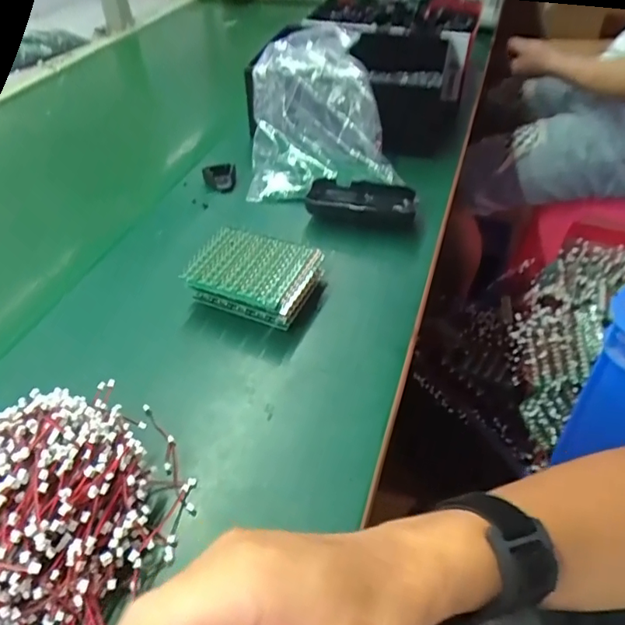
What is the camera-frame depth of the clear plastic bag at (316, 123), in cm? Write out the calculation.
Opposite edges: (304, 29), (304, 199)
Actual span parallel to the image plane: about 19.6 cm
Apparent span = 199 - 29 = 170 px
Focal length: about 520 px
Distance from the camera = focal length * actual span / apparent span = 520 * 19.6 / 170 = 60.0 cm
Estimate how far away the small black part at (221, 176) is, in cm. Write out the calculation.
Opposite edges: (202, 176), (236, 177)
Actual span parallel to the image plane: about 3.8 cm
Apparent span = sqrt((236 - 202)^2 + (177 - 176)^2) = 34 px
Distance from the camera = focal length * actual span / apparent span = 520 * 3.8 / 34 = 58.1 cm
